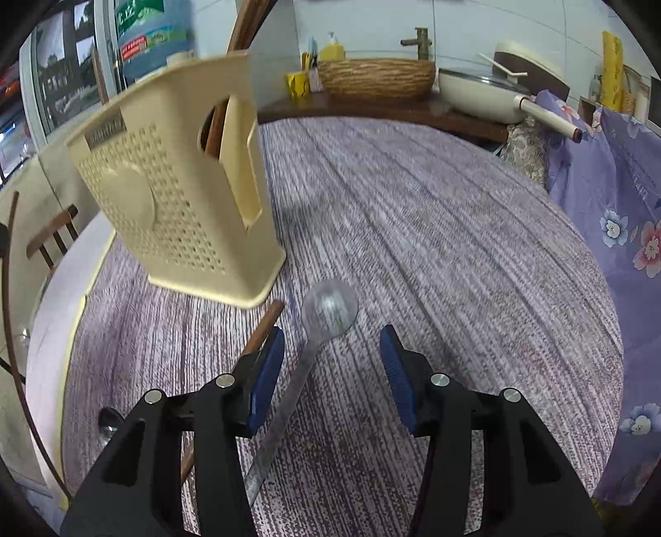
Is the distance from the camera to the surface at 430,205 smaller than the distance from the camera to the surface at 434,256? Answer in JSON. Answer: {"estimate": false}
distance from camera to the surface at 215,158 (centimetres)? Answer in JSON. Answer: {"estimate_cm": 10.4}
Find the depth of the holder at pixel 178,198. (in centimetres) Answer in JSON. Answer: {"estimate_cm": 10.6}
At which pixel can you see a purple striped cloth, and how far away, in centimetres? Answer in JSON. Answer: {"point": [413, 227], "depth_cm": 21.6}
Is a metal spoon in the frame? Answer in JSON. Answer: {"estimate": true}
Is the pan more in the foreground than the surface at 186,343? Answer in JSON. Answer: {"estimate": false}
